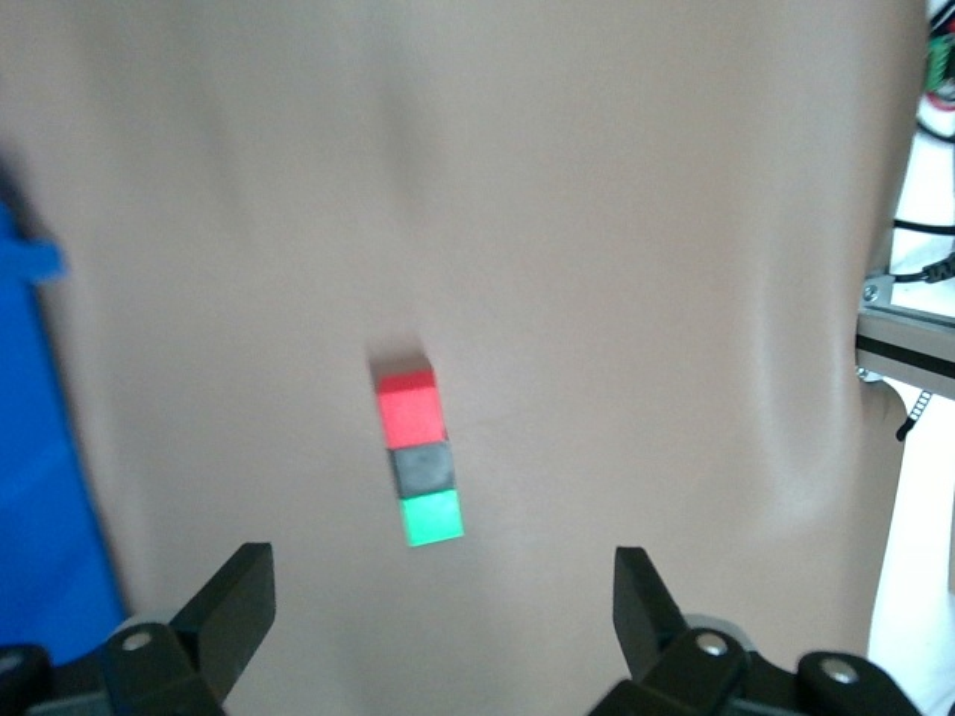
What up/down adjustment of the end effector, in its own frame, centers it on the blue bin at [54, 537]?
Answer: down: 1.8 inches
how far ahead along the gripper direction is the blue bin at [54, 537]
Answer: 5.7 inches
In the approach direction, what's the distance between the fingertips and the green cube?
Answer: 9.1 inches
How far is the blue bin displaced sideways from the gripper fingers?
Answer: left: 8.8 inches
